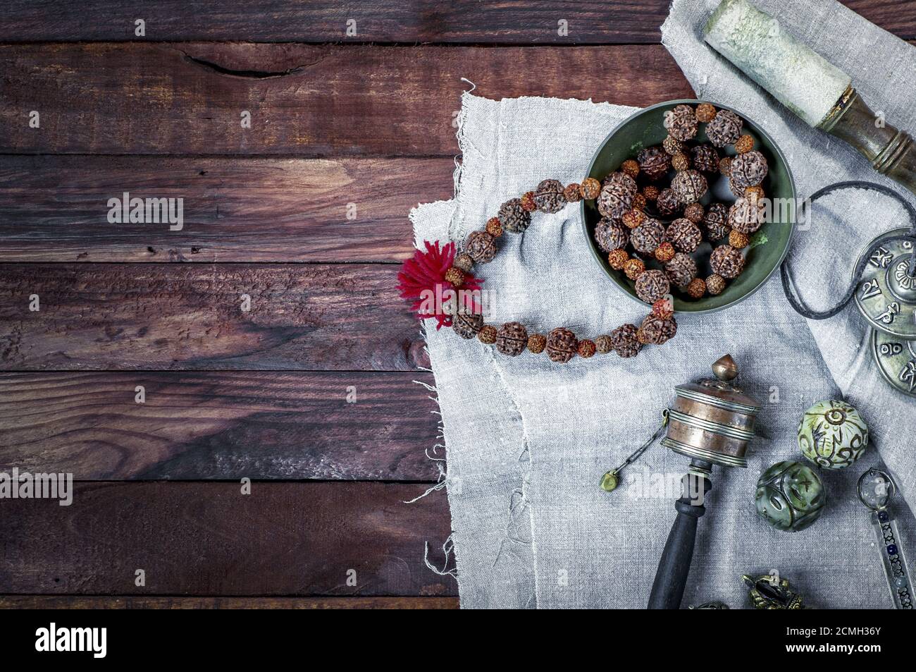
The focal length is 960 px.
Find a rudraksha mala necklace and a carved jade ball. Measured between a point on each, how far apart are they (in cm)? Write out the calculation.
Rudraksha mala necklace: at (513, 335), depth ≈ 56.3 cm
Carved jade ball: at (790, 496), depth ≈ 53.5 cm
Difference across the image ≈ 17.7 cm
Depth difference = 56.3 - 53.5 = 2.8 cm
Distance = sqrt(difference across the image^2 + depth difference^2) = sqrt(17.7^2 + 2.8^2) = 17.9 cm
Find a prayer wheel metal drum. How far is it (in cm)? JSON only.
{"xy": [713, 418], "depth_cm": 52.7}
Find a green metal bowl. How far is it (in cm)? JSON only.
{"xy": [718, 190], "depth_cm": 56.8}
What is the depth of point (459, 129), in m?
0.585
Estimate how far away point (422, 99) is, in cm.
58.8
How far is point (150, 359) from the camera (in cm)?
59.2
